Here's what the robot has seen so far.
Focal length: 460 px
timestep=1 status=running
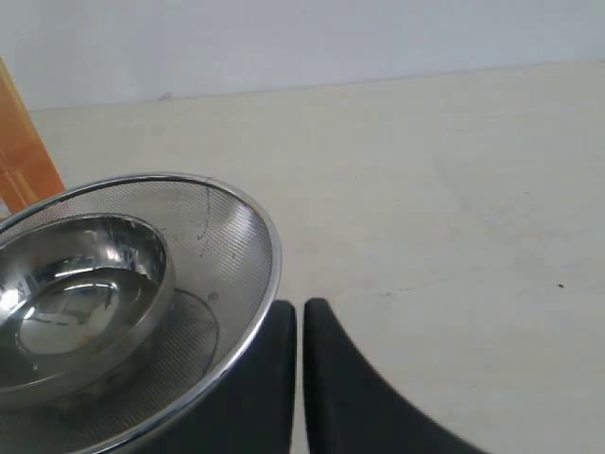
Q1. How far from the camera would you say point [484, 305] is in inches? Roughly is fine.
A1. Approximately 14 inches.

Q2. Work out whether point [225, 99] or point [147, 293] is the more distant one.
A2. Point [225, 99].

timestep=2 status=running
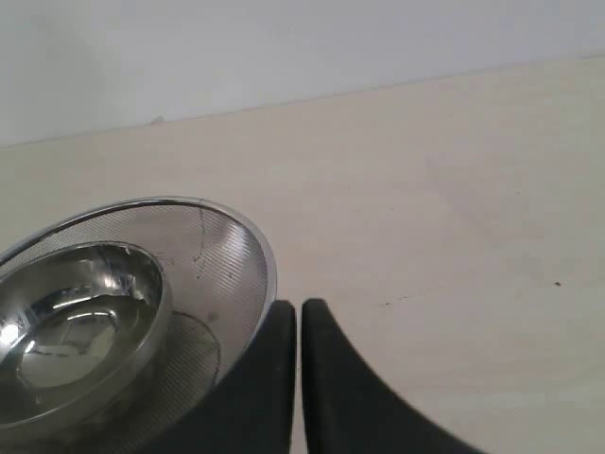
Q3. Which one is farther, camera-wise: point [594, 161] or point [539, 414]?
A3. Point [594, 161].

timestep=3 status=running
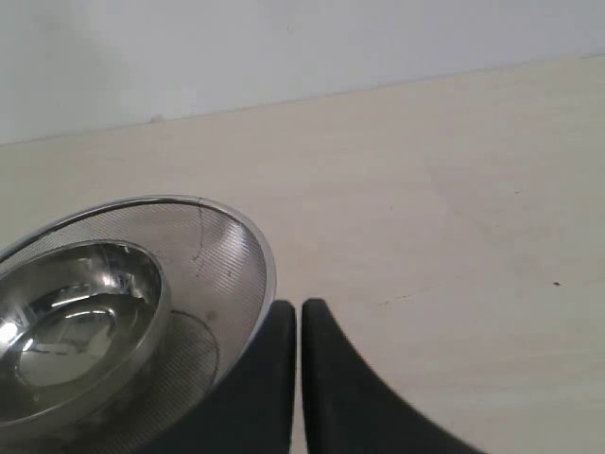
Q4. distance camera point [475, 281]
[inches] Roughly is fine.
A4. Approximately 14 inches.

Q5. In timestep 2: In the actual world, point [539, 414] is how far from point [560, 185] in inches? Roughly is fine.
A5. Approximately 9 inches.

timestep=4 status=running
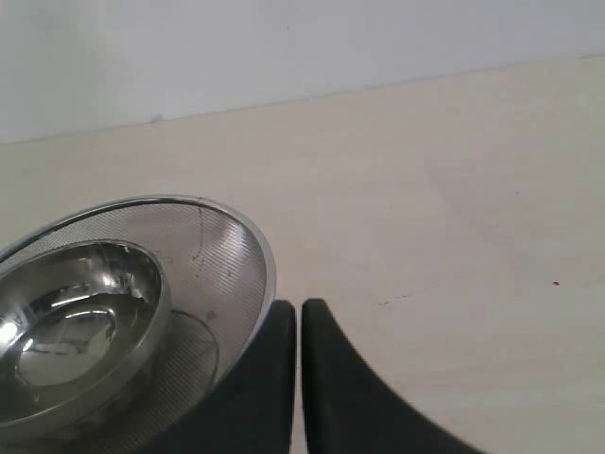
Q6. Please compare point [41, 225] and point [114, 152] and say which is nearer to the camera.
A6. Point [41, 225].

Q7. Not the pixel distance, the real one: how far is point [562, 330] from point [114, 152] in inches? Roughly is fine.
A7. Approximately 22 inches.

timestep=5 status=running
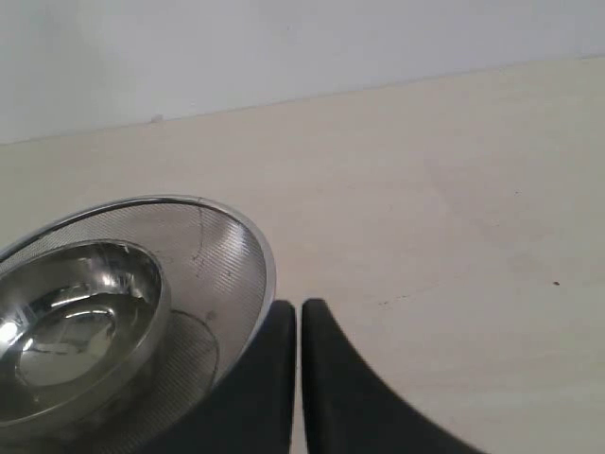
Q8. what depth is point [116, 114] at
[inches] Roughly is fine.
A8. Approximately 27 inches.

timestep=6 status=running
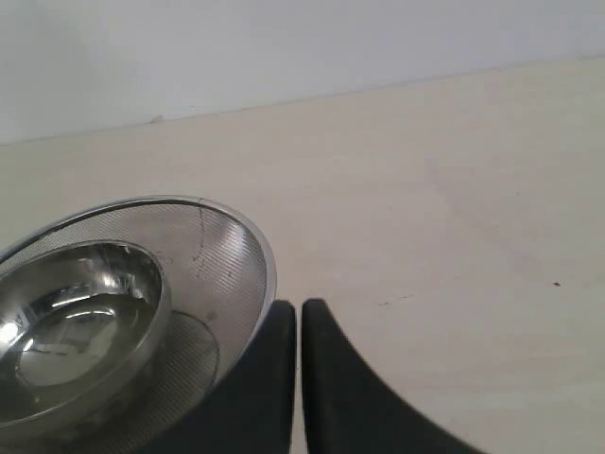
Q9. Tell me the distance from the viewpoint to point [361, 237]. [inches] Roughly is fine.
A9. Approximately 16 inches.

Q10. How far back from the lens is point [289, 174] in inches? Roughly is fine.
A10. Approximately 20 inches.

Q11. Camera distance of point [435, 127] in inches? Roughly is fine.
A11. Approximately 22 inches.

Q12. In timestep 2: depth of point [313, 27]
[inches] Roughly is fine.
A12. Approximately 24 inches.

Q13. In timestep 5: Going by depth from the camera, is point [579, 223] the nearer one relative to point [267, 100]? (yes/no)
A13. Yes.

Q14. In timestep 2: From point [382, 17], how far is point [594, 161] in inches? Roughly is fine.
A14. Approximately 12 inches.

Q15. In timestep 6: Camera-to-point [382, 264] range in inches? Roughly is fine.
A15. Approximately 15 inches.

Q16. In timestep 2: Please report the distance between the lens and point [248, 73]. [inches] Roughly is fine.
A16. Approximately 26 inches.

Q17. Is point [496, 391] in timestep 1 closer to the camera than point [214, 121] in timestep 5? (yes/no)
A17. Yes.

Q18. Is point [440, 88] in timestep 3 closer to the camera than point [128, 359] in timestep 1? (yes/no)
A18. No.

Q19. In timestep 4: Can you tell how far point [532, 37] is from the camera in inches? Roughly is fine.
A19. Approximately 25 inches.

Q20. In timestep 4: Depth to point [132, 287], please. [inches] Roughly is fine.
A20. Approximately 14 inches.

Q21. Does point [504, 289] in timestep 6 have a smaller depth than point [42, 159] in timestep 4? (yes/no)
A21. Yes.

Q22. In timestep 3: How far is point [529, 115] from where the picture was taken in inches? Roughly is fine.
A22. Approximately 21 inches.

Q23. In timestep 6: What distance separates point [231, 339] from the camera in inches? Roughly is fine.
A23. Approximately 13 inches.

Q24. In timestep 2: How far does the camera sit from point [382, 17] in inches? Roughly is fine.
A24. Approximately 24 inches.

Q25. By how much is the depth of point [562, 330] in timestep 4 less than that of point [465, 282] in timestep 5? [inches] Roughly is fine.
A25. 2 inches.

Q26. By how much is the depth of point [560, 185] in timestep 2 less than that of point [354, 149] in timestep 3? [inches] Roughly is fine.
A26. 5 inches.

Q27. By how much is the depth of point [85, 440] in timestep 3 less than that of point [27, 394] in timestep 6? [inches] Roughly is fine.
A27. 2 inches.

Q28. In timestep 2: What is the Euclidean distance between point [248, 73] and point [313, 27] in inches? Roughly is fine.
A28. Approximately 4 inches.

